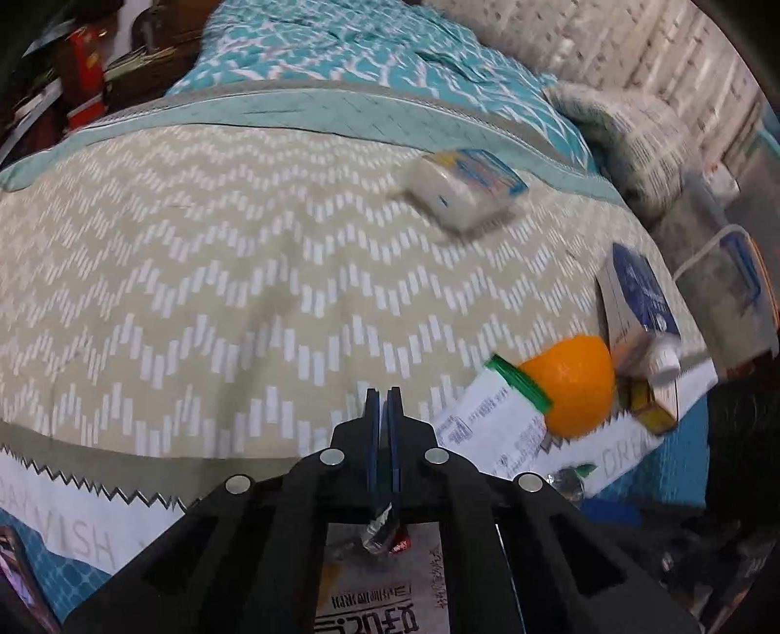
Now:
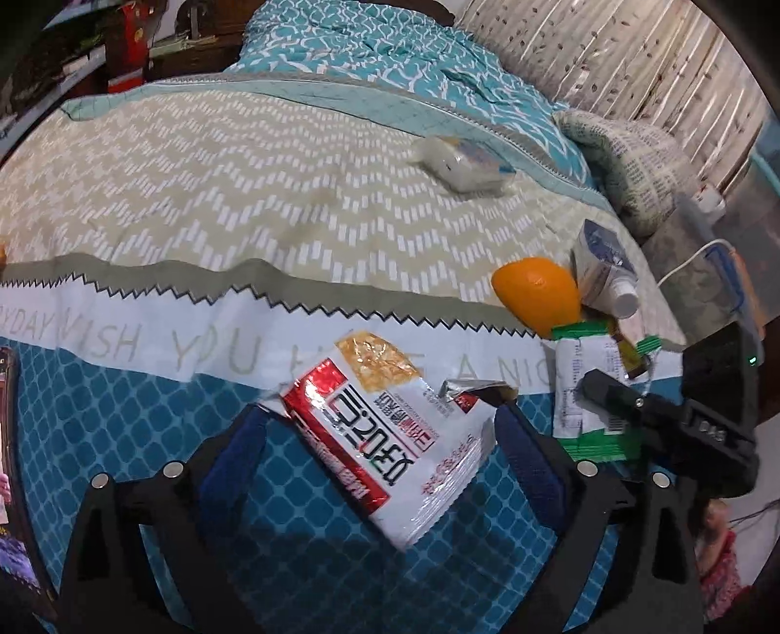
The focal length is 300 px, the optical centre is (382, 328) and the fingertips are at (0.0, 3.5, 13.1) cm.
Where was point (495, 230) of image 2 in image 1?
[510, 287]
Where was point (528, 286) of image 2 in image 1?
[559, 383]
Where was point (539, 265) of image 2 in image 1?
[573, 349]
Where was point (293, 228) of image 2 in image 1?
[232, 384]
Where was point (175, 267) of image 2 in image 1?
[112, 456]
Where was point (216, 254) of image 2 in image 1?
[151, 430]
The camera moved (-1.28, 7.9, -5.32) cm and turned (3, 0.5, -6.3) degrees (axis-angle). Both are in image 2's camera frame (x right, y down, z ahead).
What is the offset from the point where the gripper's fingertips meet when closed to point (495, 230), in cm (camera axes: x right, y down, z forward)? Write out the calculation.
Match in image 1: (510, 287)
Lens distortion: too large to triangulate
Estimated depth ≈ 24.5 cm
Right of the camera ≈ 10.1 cm
Down from the camera ≈ -8.7 cm
From the fingertips = (right, down, depth) − fingertips = (10.1, -8.7, 24.5) − (0.0, 3.5, 13.1) = (10.1, -12.2, 11.4) cm
Would the fingertips close on that exact spot? no
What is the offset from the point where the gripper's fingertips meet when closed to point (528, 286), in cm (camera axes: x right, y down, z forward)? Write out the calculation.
Match in image 1: (559, 383)
Lens distortion: too large to triangulate
Estimated depth ≈ 18.9 cm
Right of the camera ≈ 10.1 cm
Down from the camera ≈ -2.9 cm
From the fingertips = (right, down, depth) − fingertips = (10.1, -2.9, 18.9) − (0.0, 3.5, 13.1) = (10.1, -6.4, 5.8) cm
Would the fingertips close on that exact spot? no
